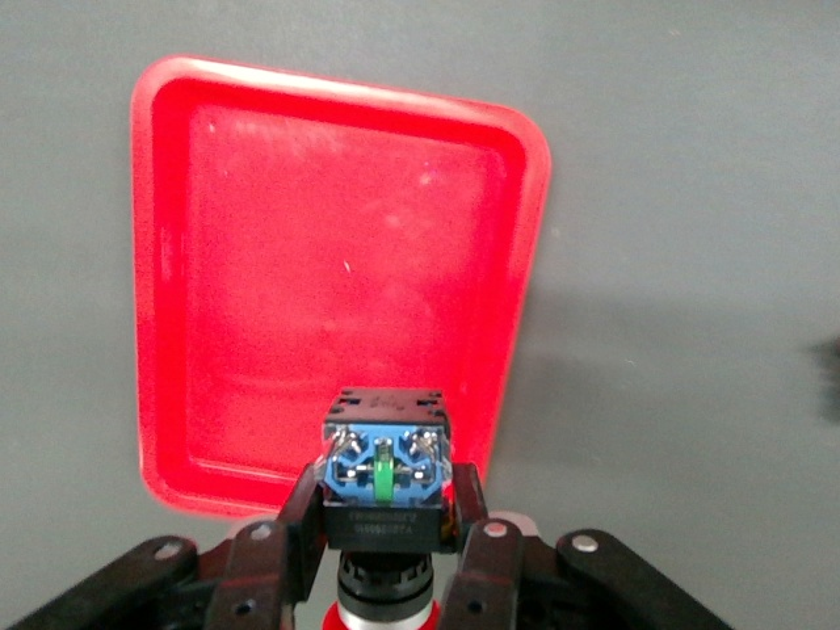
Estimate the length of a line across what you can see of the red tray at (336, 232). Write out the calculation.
Real span ≈ 26.5 cm
Opposite edges: (136, 276), (514, 334)
Span in pixels = √((514 - 136)² + (334 - 276)²) = 382 px
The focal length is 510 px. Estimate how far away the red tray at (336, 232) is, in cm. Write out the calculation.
Distance = focal length × real span / span in pixels = 510 × 26.5 / 382 = 35.4 cm
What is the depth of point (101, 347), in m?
0.385
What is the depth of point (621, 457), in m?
0.399
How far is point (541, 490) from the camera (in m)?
0.410
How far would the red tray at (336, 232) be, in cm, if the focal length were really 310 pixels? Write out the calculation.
Distance = focal length × real span / span in pixels = 310 × 26.5 / 382 = 21.5 cm
